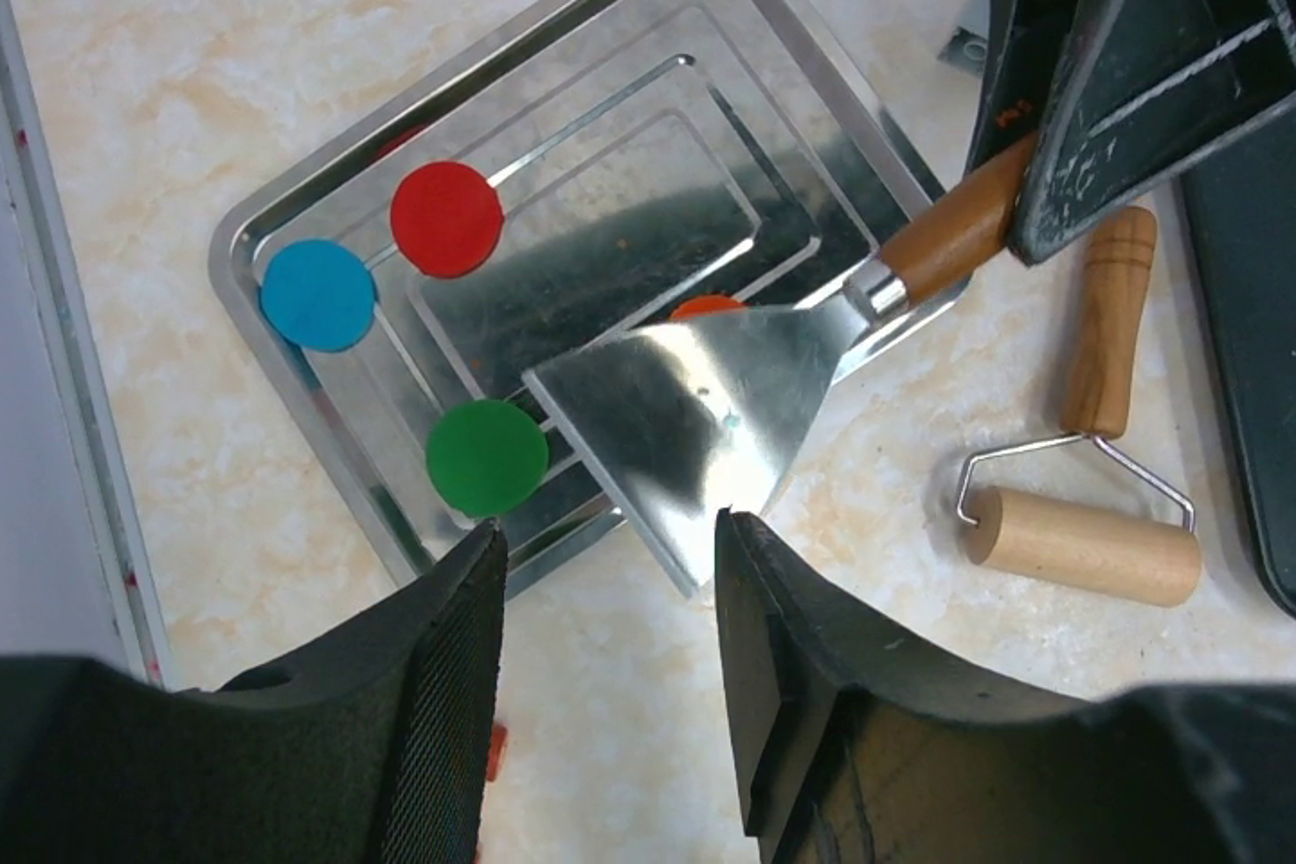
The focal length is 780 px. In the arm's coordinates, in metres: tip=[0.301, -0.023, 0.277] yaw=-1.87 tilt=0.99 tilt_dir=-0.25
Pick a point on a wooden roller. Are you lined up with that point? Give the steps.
Wooden roller: at (1055, 540)
Going straight down, the gripper lands at: (643, 529)
Error right in the picture ≈ 0.185 m
Error up in the picture ≈ -0.005 m
Picture right, in the arm's axes = (cos(yaw), sin(yaw)) = (cos(-1.87), sin(-1.87)) = (-0.295, -0.956)
Picture up, in the arm's axes = (-sin(yaw), cos(yaw)) = (0.956, -0.295)
Move = error right × picture right + error up × picture up = 0.185 × (-0.295, -0.956) + (-0.005) × (0.956, -0.295) = (-0.059, -0.175) m
Goal = tip + move = (0.301, -0.023) + (-0.059, -0.175) = (0.242, -0.198) m
Distance to move = √((-0.059)² + (-0.175)²) = 0.185 m
Lined up (within 0.02 m)? 0.185 ≥ 0.02, so no
